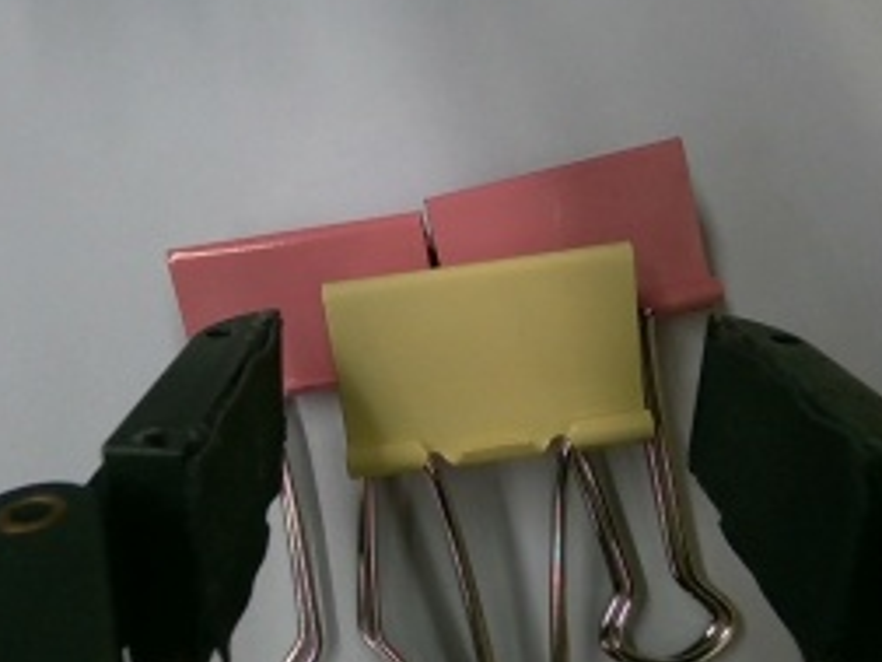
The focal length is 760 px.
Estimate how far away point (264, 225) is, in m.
0.14
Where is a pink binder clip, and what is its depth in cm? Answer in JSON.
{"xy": [264, 271], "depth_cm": 11.8}
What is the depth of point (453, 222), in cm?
11.7
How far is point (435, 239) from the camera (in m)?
0.12
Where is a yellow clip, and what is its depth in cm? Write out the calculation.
Position in the image: (484, 352)
Endpoints: (342, 382), (640, 341)
Size in pixels = sqrt((640 - 342)**2 + (382 - 341)**2) = 301 px
Actual size ~ 4.0 cm
Distance = focal length * actual size / size in pixels = 760 * 4.0 / 301 = 10.1 cm
